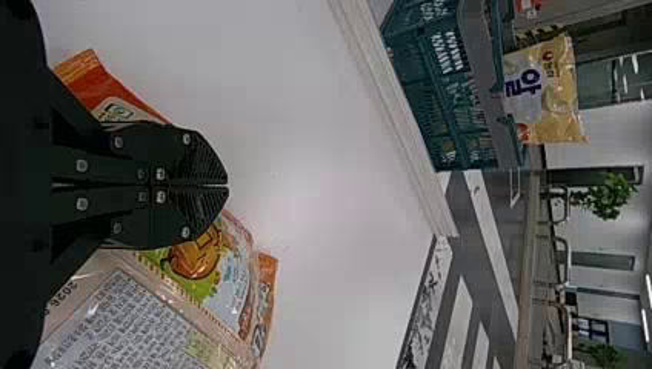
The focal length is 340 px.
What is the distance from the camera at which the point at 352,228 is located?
433 millimetres

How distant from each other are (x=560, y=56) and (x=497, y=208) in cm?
458.5

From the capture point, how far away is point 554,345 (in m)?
7.755

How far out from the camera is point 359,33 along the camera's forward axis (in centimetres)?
42.7

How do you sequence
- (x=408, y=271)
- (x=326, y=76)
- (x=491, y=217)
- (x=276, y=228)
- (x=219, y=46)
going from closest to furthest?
1. (x=219, y=46)
2. (x=276, y=228)
3. (x=326, y=76)
4. (x=408, y=271)
5. (x=491, y=217)

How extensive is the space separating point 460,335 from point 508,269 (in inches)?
97.78

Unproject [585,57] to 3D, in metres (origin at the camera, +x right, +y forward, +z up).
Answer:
(6.083, 7.931, 3.010)

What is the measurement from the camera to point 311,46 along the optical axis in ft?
1.247

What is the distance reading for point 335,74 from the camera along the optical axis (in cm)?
41.4

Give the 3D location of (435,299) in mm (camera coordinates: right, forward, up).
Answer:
(844, 2685, -937)

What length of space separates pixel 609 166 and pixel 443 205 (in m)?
10.495

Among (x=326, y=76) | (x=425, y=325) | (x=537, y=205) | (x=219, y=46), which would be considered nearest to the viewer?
(x=219, y=46)

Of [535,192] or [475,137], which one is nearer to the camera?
[475,137]

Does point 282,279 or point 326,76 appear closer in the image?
point 282,279

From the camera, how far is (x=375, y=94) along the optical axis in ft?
1.576

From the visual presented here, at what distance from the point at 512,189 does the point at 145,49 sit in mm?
6325

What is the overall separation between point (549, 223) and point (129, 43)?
905.5 centimetres

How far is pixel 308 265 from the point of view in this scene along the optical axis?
0.360 m

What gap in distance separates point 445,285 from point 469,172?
1329 mm

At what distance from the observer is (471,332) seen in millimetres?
3449

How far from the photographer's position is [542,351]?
23.012 feet

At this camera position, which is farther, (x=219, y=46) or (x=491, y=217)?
(x=491, y=217)

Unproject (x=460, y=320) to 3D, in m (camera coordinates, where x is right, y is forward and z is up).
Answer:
(1.238, 3.182, -1.319)
